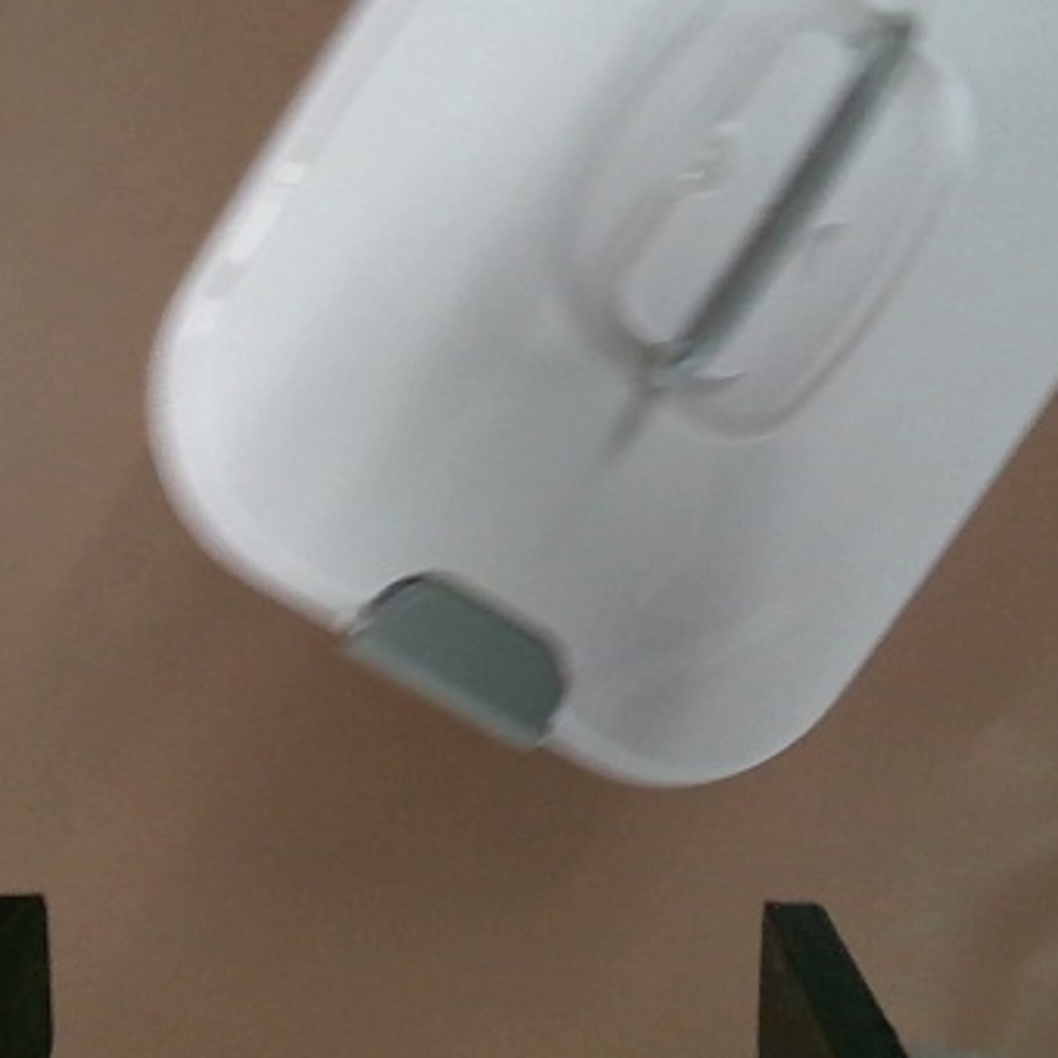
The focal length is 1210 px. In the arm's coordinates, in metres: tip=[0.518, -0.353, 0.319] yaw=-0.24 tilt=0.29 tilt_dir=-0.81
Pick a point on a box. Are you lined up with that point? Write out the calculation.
Box: at (508, 278)
Going straight down, the gripper lands at: (293, 560)
Error right in the picture ≈ 0.061 m
Error up in the picture ≈ 0.073 m
Picture right, in the arm's axes = (cos(yaw), sin(yaw)) = (cos(-0.24), sin(-0.24)) = (0.971, -0.238)
Picture up, in the arm's axes = (-sin(yaw), cos(yaw)) = (0.238, 0.971)
Move = error right * picture right + error up * picture up = 0.061 * (0.971, -0.238) + 0.073 * (0.238, 0.971) = (0.077, 0.056) m
Goal = tip + move = (0.518, -0.353) + (0.077, 0.056) = (0.595, -0.297) m
Length of the move = sqrt(0.077^2 + 0.056^2) = 0.095 m
Lined up (within 0.02 m)? 0.095 >= 0.02, so no
